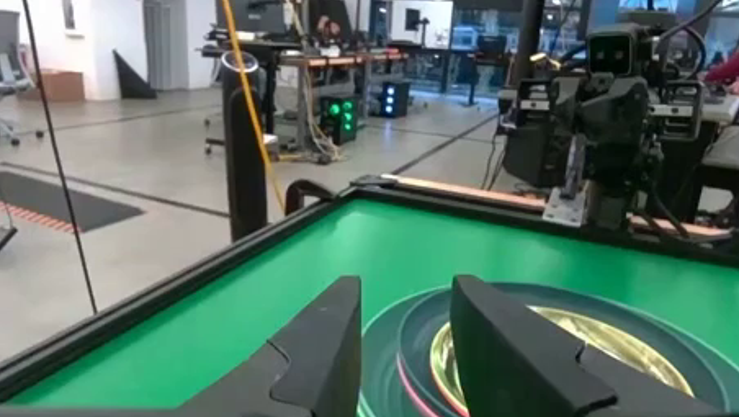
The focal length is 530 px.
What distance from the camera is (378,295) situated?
52.0 centimetres

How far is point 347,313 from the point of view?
0.085m

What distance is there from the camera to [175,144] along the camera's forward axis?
4615 mm

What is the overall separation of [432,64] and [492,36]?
0.746m

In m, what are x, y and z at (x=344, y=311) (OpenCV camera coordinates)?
(-0.004, 0.017, 0.085)

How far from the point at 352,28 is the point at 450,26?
3.382ft

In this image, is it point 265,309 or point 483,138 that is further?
point 483,138

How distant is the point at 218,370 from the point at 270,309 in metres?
0.096

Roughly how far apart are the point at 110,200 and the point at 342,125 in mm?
2230

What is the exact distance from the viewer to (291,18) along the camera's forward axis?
415.1cm

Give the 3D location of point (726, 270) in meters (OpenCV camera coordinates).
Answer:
(0.425, 0.074, 0.634)

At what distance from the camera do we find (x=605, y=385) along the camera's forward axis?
6.3cm

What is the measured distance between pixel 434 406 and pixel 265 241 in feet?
1.173

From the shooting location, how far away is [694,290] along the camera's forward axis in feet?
1.883

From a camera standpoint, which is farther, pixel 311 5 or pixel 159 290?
pixel 311 5

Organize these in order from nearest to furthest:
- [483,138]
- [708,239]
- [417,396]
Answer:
[417,396]
[708,239]
[483,138]

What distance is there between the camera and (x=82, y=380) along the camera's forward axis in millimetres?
366

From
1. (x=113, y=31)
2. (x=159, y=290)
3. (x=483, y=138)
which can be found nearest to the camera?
(x=159, y=290)

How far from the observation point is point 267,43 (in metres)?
3.870

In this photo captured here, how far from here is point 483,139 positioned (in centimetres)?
526.2

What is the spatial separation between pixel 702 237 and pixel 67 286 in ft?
7.530

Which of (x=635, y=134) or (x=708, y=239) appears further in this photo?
(x=708, y=239)

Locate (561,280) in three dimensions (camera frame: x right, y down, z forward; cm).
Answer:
(20.9, 7.9, 58.1)
